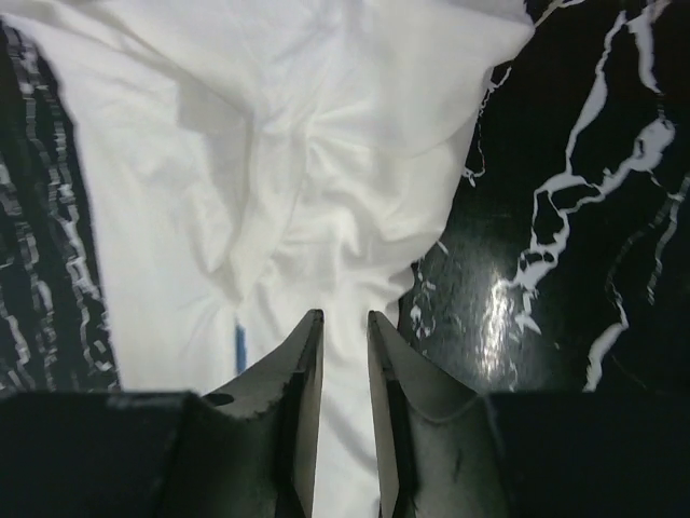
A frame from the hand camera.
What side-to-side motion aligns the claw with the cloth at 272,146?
Should be 37 mm left.
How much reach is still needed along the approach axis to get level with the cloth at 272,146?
The cloth at 272,146 is 103 mm ahead.
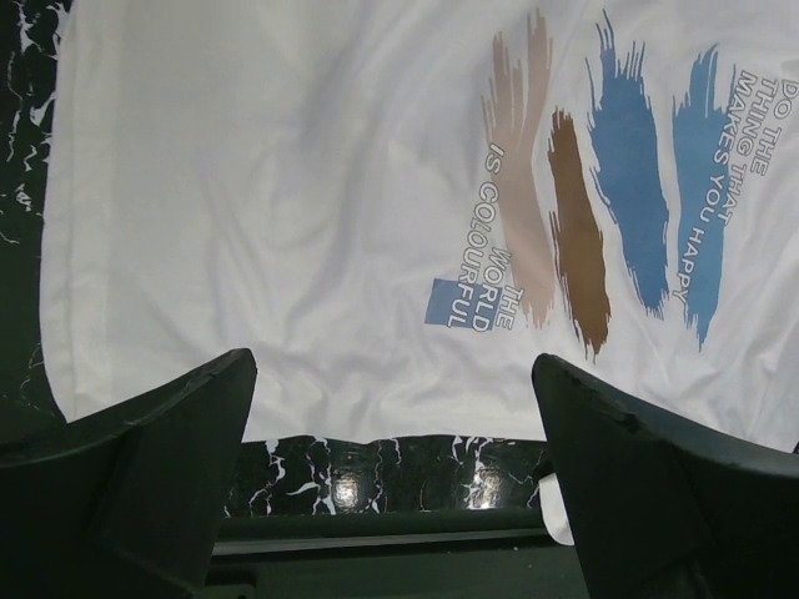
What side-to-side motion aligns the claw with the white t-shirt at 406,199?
Should be 4 mm right.
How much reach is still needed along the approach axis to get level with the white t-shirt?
The white t-shirt is 159 mm ahead.
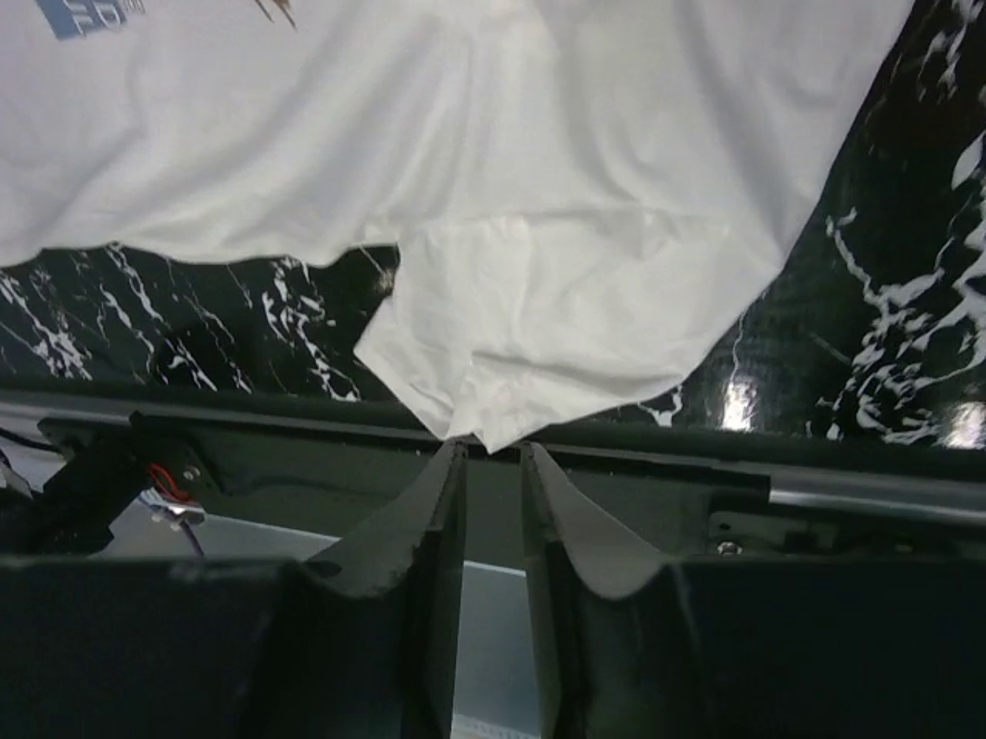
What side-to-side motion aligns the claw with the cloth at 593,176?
Should be 43 mm right.
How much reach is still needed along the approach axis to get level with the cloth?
The cloth is 149 mm ahead.
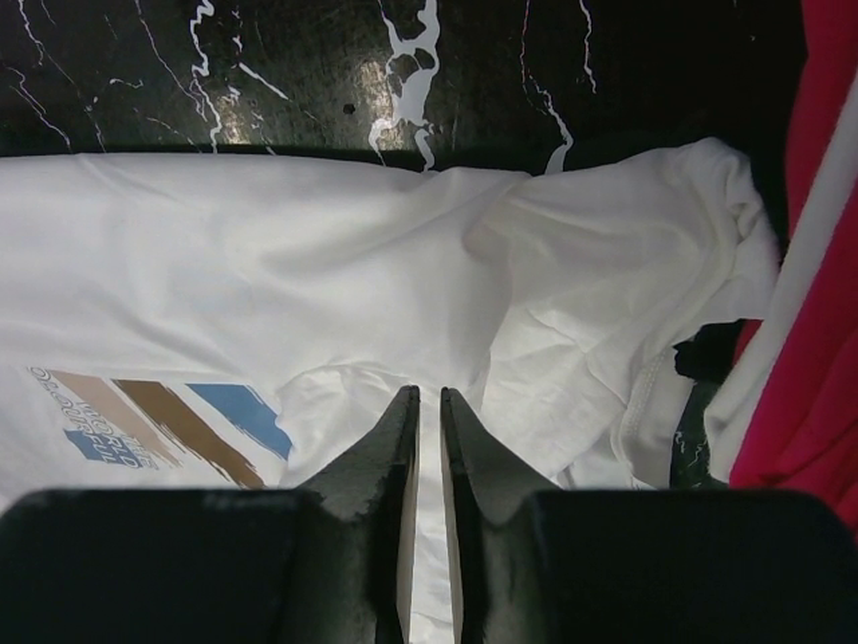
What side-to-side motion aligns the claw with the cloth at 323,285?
Should be 39 mm left.
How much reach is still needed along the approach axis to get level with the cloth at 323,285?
The cloth at 323,285 is 57 mm ahead.
